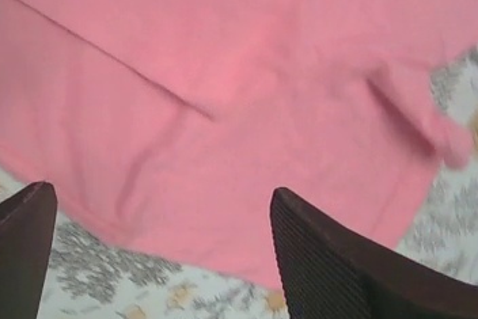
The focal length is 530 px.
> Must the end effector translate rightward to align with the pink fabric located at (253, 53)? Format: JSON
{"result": true}
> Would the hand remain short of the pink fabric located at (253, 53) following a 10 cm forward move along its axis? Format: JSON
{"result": true}
